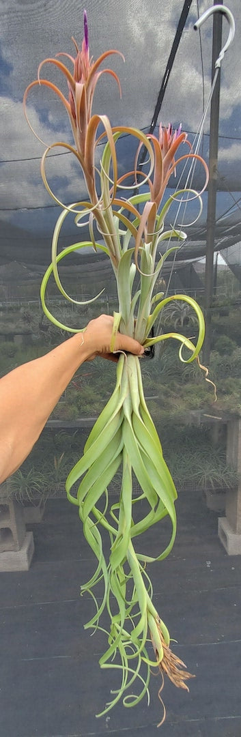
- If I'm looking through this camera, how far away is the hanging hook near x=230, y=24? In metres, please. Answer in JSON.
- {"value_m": 0.573}
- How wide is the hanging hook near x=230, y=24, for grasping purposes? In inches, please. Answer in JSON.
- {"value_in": 2.2}
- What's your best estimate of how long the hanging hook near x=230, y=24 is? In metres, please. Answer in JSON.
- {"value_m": 0.085}
